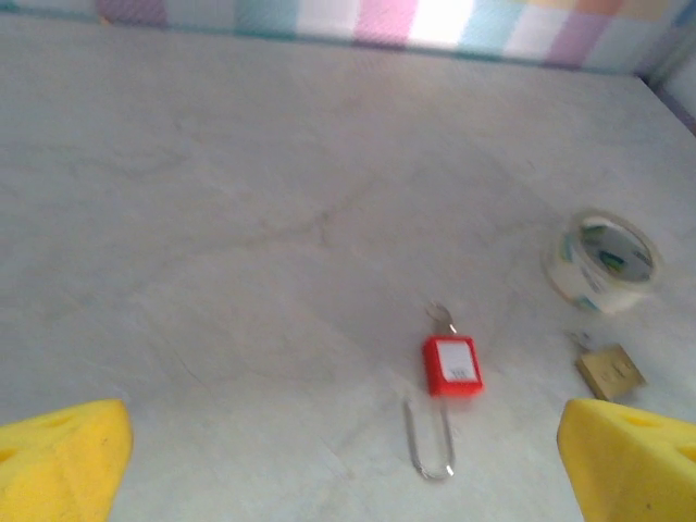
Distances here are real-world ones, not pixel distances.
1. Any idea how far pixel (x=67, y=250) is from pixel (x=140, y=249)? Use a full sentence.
Taking depth into account, pixel (x=67, y=250) and pixel (x=140, y=249) are 0.055 m apart.
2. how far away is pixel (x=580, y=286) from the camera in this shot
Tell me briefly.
Along the camera's viewing axis, pixel (x=580, y=286) is 0.410 m out.
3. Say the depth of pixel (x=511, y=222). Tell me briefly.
Pixel (x=511, y=222) lies at roughly 0.475 m from the camera.
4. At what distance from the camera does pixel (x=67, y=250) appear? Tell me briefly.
The z-distance from the camera to pixel (x=67, y=250) is 0.344 m.
